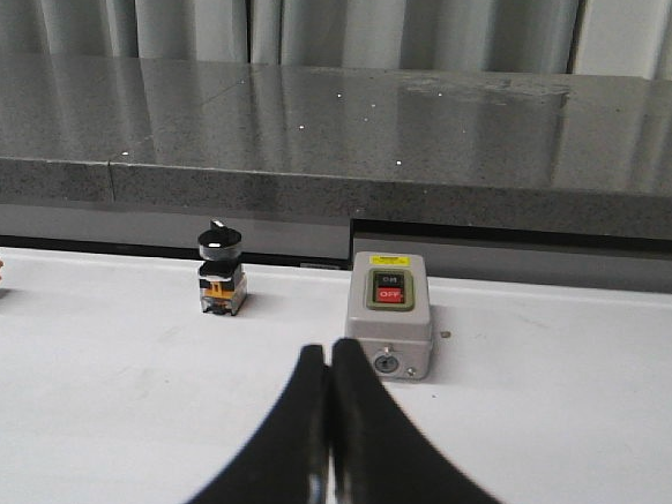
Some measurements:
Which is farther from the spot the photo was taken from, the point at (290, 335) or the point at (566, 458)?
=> the point at (290, 335)
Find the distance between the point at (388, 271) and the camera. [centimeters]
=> about 43.7 centimeters
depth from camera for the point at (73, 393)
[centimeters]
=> about 38.3 centimeters
